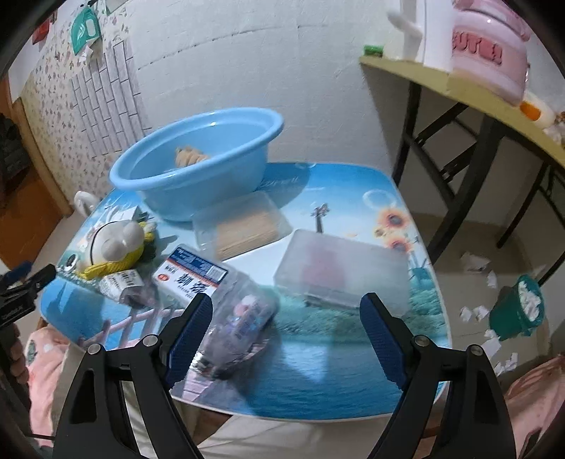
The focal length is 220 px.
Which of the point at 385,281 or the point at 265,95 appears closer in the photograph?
the point at 385,281

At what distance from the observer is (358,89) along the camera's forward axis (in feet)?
1.87

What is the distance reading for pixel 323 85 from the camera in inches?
23.04

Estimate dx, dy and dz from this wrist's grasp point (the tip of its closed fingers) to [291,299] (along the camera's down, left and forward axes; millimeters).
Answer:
(18, -6, 57)

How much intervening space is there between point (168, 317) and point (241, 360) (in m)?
0.08

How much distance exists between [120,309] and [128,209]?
156mm

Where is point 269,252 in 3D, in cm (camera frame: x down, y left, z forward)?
(1.5, 1.5, 22.5)

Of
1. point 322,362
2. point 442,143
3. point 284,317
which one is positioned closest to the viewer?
point 322,362

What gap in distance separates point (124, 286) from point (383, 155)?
2.867 feet

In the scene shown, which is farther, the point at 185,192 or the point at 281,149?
the point at 281,149

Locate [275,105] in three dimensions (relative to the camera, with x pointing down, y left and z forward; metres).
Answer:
(-0.475, 0.030, 0.670)

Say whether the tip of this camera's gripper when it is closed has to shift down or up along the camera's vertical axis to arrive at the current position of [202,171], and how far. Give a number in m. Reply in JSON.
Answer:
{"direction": "up", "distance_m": 0.096}

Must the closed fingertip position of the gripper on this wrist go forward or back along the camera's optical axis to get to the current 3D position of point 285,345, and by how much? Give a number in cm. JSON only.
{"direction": "forward", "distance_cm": 2.8}

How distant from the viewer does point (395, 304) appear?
0.14 m

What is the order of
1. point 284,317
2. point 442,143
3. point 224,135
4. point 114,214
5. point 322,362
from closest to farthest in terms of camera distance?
point 322,362, point 284,317, point 114,214, point 224,135, point 442,143

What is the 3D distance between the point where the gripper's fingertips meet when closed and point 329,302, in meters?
0.05

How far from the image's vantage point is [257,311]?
0.16 m

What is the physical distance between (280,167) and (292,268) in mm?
221

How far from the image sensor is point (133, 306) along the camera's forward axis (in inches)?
7.14

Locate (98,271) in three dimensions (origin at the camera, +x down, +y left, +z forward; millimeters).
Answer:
(34, 190, 161)

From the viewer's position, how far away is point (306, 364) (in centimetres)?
14.5

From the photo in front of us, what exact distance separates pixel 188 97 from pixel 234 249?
2.602ft

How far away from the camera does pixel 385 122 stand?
25.05 inches

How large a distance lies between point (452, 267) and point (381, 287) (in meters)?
0.92

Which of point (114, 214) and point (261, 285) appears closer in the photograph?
point (261, 285)

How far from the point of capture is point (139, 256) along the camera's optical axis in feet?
0.68

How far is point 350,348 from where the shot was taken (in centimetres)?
15.1
